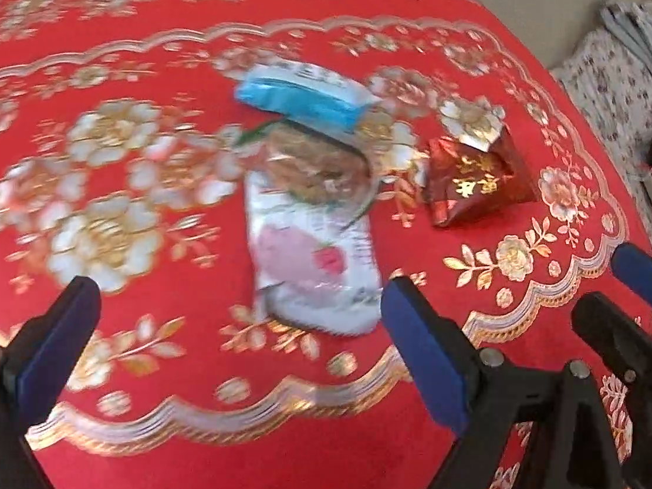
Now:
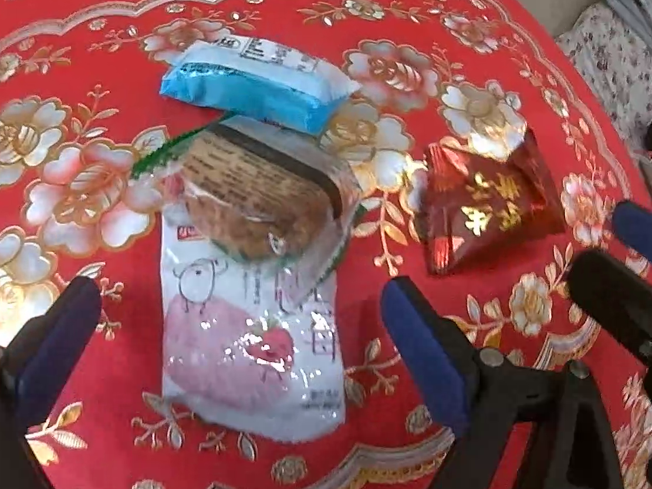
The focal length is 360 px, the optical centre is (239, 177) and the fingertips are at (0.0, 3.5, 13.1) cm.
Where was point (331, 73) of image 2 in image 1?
[359, 88]
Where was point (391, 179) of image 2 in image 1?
[403, 163]
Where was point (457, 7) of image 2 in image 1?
[456, 40]
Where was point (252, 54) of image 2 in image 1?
[303, 73]
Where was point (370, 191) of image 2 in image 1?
[388, 171]
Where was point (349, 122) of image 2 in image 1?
[371, 125]
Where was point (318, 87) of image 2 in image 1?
[351, 96]
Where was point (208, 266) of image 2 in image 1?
[285, 209]
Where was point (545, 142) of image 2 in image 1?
[524, 142]
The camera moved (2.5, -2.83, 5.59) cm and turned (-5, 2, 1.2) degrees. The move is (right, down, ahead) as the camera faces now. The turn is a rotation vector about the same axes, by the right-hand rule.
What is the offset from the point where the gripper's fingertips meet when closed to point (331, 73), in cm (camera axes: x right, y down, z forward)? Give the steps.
Same point in image 1: (359, 88)
Lens distortion: too large to triangulate
Depth: about 14.7 cm
Right of the camera: about 4.0 cm
Down from the camera: about -4.5 cm
Offset = (right, down, depth) - fingertips = (4.0, -4.5, 14.7) - (0.0, 3.5, 13.1) = (4.0, -8.0, 1.6) cm
Between the fingers? no
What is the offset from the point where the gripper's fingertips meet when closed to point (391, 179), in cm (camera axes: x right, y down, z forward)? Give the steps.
Same point in image 1: (403, 163)
Lens distortion: small
Corrected for the turn = (403, 163) rotated by (5, -2, -1.2) degrees = (389, 129)
Disparity in y = 129 - 179 = -50 px
Pixels from centre = 129 - 177 = -48 px
Depth = (focal length * move down - pixels from centre * move ahead) / disparity = (360 * (-2.83) - (-48) * 5.59) / (-50) = (-1018.8 - (-268.32)) / (-50) = -750.48 / (-50) = 15.0 cm
Right of the camera: about 6.7 cm
Down from the camera: about 0.1 cm
Offset = (right, down, depth) - fingertips = (6.7, 0.1, 15.0) - (0.0, 3.5, 13.1) = (6.7, -3.4, 1.9) cm
Between the fingers? no
